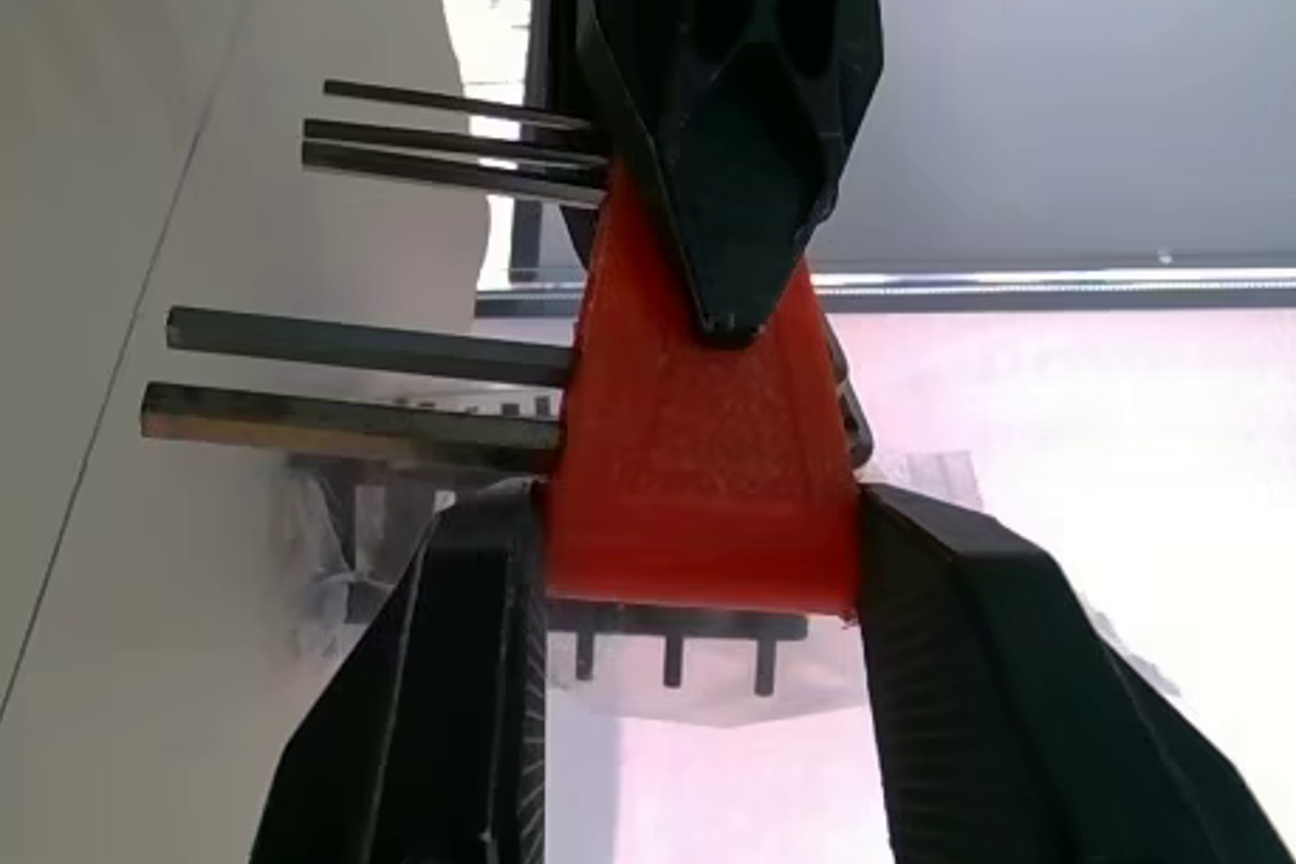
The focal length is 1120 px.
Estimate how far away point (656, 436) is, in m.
0.097
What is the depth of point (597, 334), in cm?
10.2
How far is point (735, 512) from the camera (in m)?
0.093
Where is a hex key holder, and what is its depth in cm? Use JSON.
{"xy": [698, 447], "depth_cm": 9.6}
